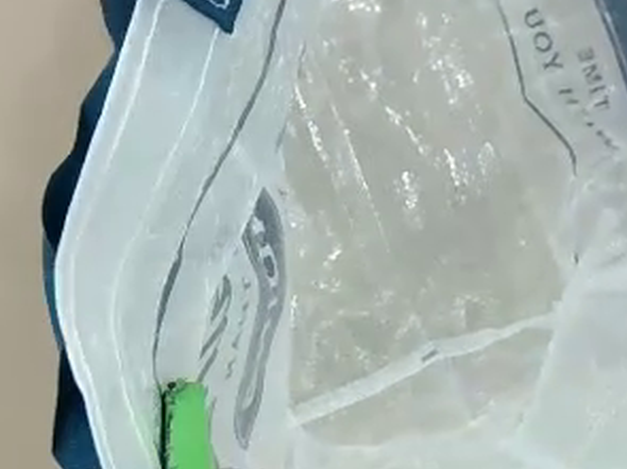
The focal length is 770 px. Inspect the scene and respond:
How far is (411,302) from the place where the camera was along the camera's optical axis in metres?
0.398

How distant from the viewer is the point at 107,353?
0.352 feet

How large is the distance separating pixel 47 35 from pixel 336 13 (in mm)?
149

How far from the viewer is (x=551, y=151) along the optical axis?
0.389 metres

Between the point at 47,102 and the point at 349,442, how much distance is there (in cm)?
23.3

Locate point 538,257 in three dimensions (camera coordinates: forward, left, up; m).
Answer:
(0.404, -0.122, -0.012)

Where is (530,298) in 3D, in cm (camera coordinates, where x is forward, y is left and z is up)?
(40.6, -11.8, -3.4)

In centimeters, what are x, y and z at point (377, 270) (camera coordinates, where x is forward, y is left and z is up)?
(39.6, -3.3, -1.8)

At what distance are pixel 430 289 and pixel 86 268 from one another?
312 millimetres

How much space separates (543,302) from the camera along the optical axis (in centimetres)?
40.7

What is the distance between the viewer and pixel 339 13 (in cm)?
38.6

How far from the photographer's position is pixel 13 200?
1.198 feet

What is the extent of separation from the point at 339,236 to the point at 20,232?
0.531 feet

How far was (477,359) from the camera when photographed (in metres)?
0.402

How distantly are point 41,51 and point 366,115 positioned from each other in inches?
6.67

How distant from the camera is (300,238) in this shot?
1.279 ft

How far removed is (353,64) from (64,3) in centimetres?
15.2

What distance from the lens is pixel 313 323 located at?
1.285 ft
